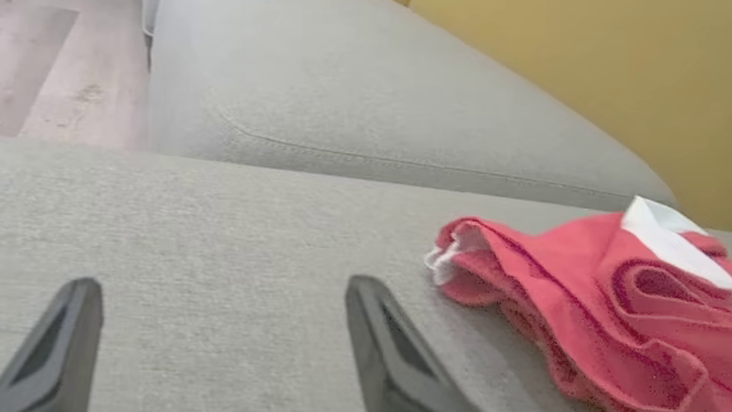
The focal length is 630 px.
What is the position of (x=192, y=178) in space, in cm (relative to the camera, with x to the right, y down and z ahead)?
(-10.3, -1.7, 36.4)

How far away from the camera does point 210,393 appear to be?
0.20 meters

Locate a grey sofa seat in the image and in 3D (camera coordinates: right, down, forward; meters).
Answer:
(322, 67), at (-0.051, -0.160, 0.742)

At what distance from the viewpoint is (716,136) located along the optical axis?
82.4 cm

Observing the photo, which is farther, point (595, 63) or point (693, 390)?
point (595, 63)

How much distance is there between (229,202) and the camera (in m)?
0.34

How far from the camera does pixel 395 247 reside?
0.34 meters

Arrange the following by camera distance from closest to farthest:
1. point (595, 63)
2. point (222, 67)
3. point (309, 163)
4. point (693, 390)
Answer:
1. point (693, 390)
2. point (309, 163)
3. point (222, 67)
4. point (595, 63)

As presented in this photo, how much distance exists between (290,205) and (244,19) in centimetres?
60.2

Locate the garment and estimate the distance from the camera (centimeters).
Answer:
[678, 361], 22.0 centimeters

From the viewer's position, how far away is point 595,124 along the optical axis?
1001mm

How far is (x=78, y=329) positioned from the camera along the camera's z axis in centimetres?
8.3

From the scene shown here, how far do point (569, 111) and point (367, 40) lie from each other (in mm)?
286

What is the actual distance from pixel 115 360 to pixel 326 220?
168 millimetres

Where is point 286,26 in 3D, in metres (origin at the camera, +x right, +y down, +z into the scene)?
(-0.110, -0.249, 0.884)

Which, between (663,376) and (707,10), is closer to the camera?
(663,376)

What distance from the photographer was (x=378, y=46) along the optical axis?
91.3 cm

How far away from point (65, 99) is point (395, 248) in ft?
4.27

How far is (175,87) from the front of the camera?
81.3 centimetres
